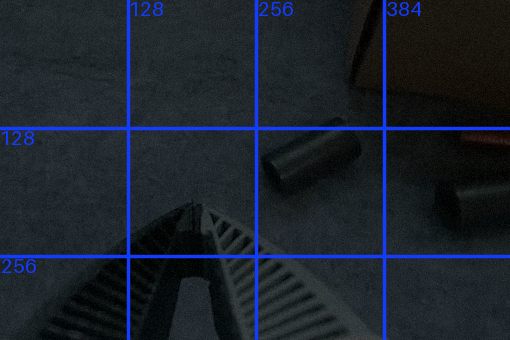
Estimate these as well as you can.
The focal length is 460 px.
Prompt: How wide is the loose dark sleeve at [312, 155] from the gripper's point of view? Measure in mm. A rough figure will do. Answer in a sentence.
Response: The loose dark sleeve at [312, 155] is roughly 16 mm across.

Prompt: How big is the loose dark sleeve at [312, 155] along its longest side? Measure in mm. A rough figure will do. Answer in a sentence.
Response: The longest side of the loose dark sleeve at [312, 155] is approximately 36 mm.

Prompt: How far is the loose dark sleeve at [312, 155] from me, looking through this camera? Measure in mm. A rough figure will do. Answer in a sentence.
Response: From the viewpoint of this photo, the loose dark sleeve at [312, 155] is 167 mm away.

